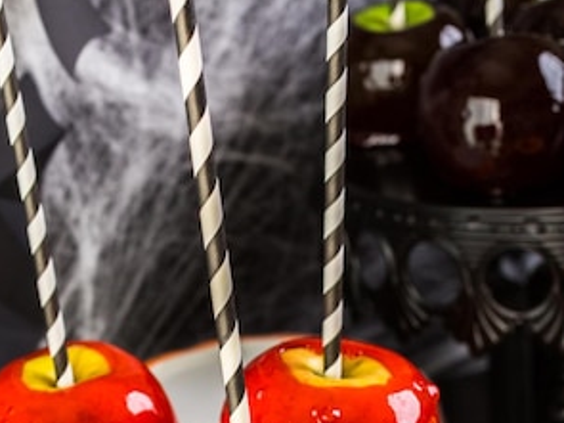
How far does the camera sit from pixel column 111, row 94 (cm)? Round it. The distance from the camera to pixel column 111, row 94 is 105 cm.
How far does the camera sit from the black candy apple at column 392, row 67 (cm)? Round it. The distance from the camera to the black candy apple at column 392, row 67 is 107 cm.
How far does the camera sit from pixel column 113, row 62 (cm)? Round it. The distance from the camera to pixel column 113, row 62 is 104 cm.
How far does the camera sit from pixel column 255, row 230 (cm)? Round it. The distance from the camera to pixel column 255, row 230 is 117 cm.
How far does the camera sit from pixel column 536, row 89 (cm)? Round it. The distance from the camera to pixel column 536, row 89 is 99 cm.
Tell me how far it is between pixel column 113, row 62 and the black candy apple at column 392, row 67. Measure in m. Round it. The distance of pixel column 113, row 62 from the black candy apple at column 392, row 67 is about 0.12 m.
